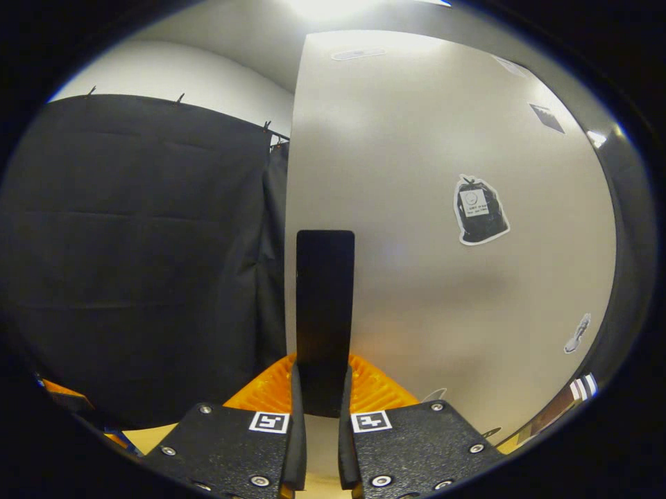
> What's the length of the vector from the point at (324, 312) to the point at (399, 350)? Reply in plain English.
My estimate is 2.7 inches.
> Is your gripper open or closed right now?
Closed around a dark object
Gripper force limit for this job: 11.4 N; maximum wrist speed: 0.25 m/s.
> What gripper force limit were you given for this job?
The gripper force limit is 11.4 N.
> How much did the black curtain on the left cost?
I can't tell the curtain's price from a photo.
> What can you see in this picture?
A wide-angle view shows my gripper with orange fingers and a dark, flat, upright object between them, in front of a pale panel with stickers or cutouts on it and a black curtain on the left.
